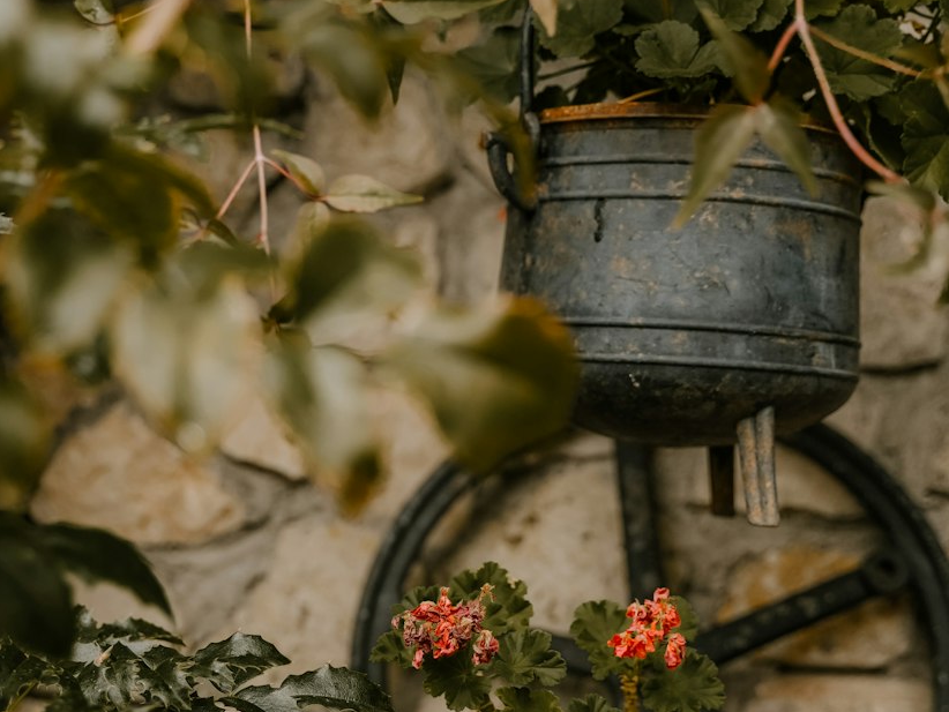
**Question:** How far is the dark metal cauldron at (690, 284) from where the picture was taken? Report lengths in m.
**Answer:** It's about 1.228 m away.

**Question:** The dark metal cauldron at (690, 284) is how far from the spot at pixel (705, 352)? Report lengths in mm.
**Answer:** Best guess: 41 mm.

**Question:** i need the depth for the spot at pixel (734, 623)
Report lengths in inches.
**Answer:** 60.2 in from the camera.

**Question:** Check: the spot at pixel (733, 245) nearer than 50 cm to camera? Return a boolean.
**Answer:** False

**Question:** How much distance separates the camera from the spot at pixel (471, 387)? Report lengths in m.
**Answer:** 0.687 m, roughly.

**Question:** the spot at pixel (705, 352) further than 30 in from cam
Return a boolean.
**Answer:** True

